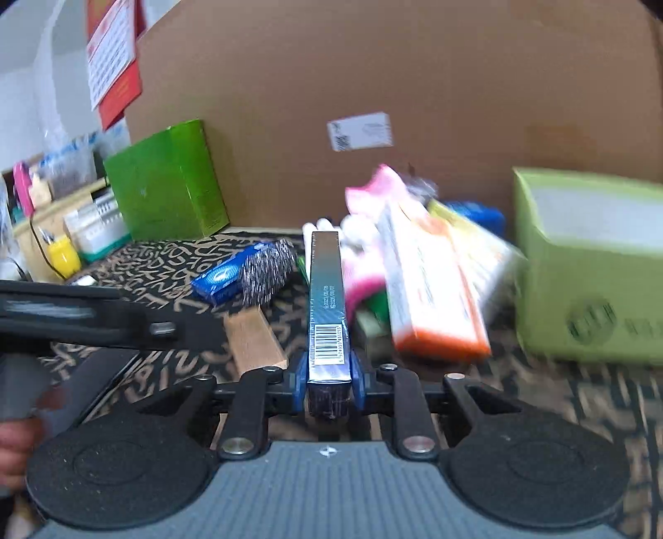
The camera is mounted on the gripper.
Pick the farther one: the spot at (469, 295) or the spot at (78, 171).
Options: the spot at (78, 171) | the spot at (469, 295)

the spot at (78, 171)

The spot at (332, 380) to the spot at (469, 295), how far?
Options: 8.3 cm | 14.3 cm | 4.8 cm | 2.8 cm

14.3 cm

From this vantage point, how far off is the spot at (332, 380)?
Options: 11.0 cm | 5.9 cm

11.0 cm

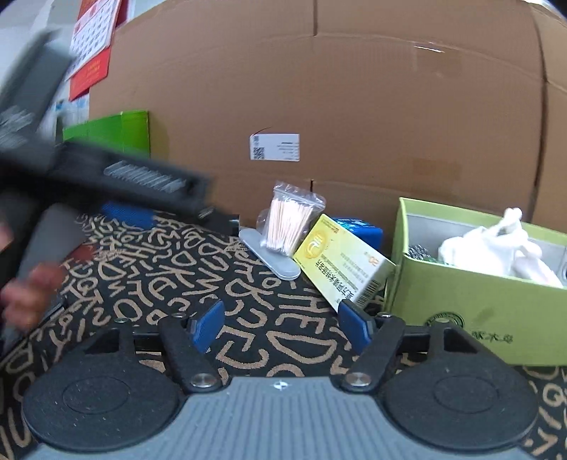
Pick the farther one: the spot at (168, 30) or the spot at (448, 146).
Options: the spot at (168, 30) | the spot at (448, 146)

the spot at (168, 30)

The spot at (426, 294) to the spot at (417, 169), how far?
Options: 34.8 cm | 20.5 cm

20.5 cm

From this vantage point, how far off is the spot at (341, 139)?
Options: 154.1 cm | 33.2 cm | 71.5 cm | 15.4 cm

33.2 cm

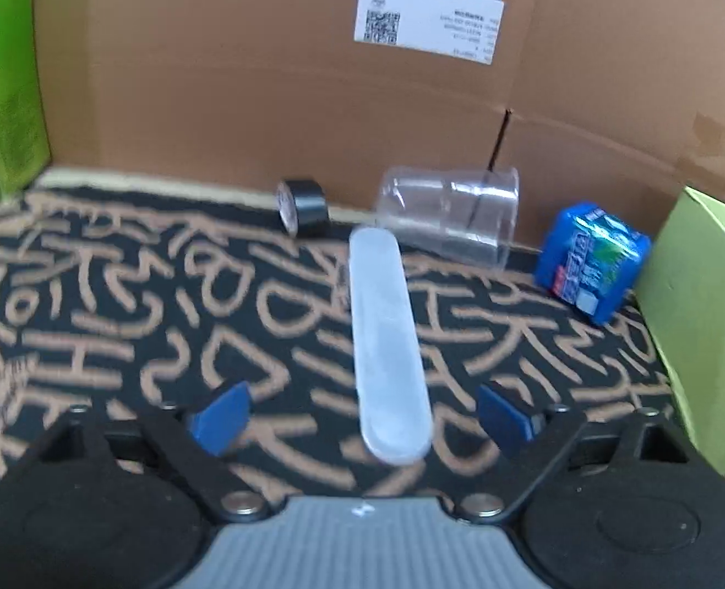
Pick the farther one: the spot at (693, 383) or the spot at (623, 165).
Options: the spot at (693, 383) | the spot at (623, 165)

the spot at (623, 165)

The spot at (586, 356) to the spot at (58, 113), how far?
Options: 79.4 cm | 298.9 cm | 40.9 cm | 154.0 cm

40.9 cm

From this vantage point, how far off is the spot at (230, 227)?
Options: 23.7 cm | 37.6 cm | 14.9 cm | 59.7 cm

23.7 cm

